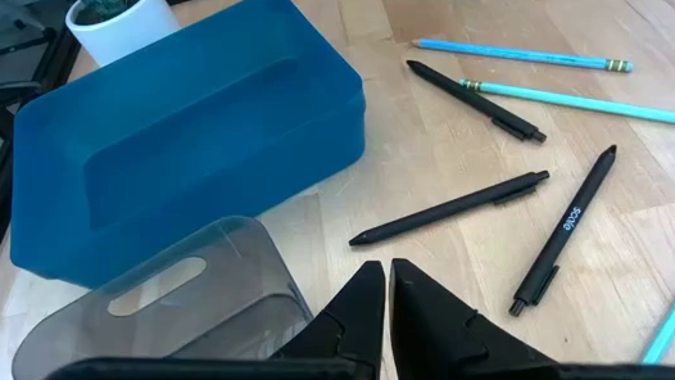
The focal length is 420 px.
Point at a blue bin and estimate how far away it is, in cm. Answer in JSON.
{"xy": [193, 132], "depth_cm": 39.0}
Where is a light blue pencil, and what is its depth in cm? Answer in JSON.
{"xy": [657, 348], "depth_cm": 21.6}
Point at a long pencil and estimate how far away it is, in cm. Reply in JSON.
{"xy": [571, 100], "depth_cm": 31.8}
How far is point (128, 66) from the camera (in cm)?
36.6
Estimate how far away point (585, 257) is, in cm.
25.4
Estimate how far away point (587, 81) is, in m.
0.331
